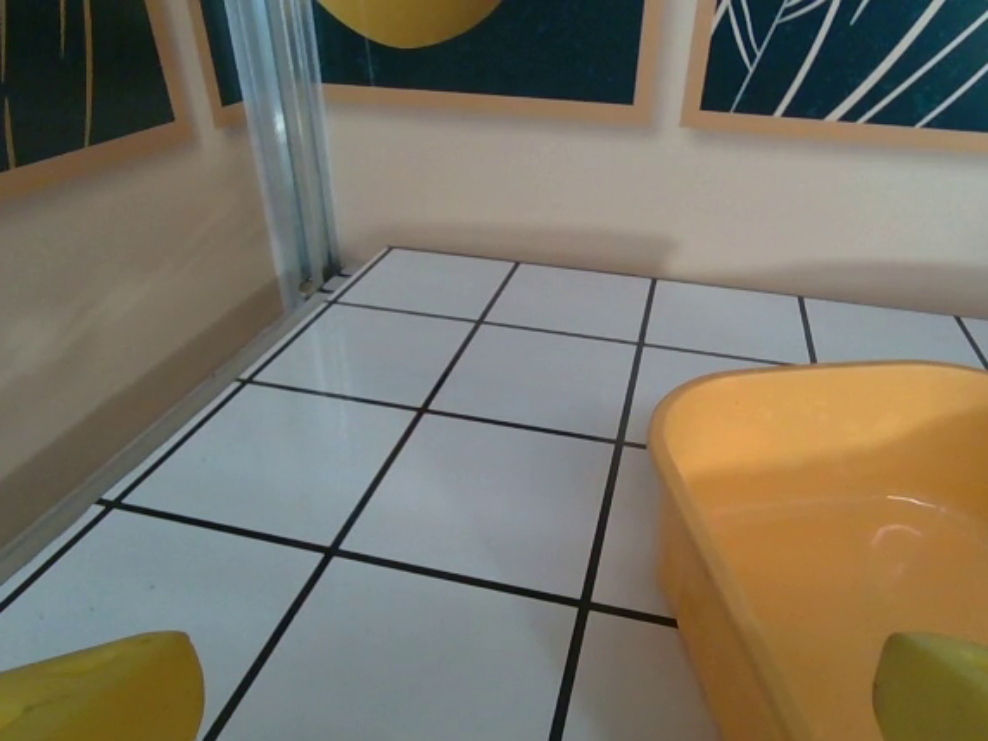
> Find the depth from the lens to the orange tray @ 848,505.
~28.0 cm
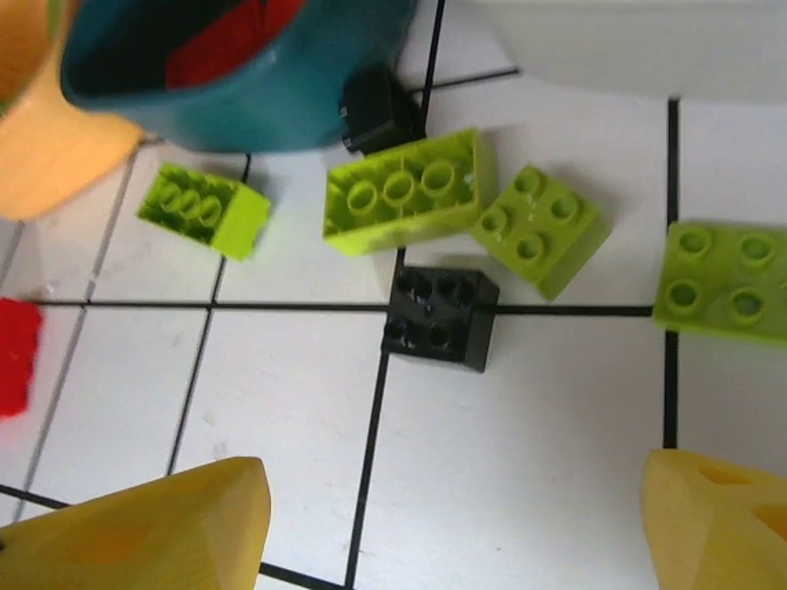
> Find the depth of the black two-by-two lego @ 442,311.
~17.7 cm
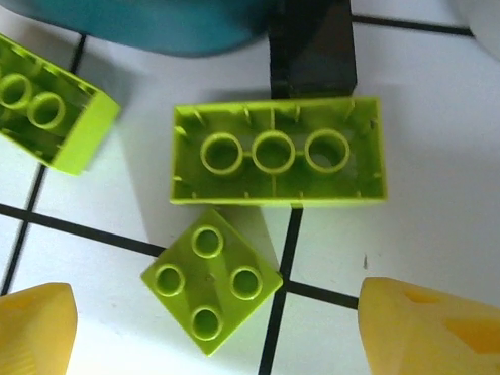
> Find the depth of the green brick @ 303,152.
~12.2 cm
